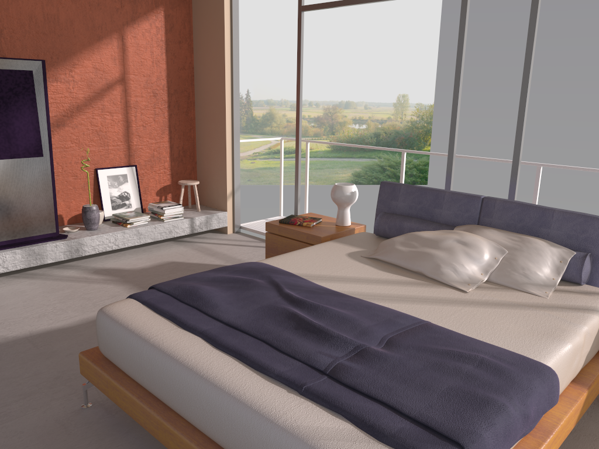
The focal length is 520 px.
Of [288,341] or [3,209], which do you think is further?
[3,209]

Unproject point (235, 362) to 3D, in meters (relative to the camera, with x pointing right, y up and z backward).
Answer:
(-0.25, -0.55, -2.06)

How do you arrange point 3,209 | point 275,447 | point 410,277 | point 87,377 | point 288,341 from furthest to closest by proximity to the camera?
point 3,209 > point 410,277 > point 87,377 > point 288,341 > point 275,447

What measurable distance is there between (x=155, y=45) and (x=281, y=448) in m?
5.00

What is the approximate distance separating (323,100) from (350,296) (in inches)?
811

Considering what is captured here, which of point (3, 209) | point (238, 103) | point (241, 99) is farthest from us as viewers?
point (241, 99)

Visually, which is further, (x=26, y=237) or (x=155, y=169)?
(x=155, y=169)

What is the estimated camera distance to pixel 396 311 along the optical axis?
2.54 metres

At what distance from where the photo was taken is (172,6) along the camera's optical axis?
18.6ft

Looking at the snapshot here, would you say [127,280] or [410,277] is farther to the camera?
[127,280]

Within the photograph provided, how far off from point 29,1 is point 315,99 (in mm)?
18365

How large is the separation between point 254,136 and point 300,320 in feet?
68.1

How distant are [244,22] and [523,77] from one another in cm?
1955

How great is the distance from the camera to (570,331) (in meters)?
2.39

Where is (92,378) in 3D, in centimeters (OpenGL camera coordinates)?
(-102, -76, -256)

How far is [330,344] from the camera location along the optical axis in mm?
2133

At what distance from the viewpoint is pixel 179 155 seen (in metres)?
6.08

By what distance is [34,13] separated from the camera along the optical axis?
471 cm

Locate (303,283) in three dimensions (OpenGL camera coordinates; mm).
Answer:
(24, -329, -2870)

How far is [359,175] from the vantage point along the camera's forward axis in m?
23.5

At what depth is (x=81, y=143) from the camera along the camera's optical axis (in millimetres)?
5227

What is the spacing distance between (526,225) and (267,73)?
19913 mm

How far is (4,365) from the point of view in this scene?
310cm
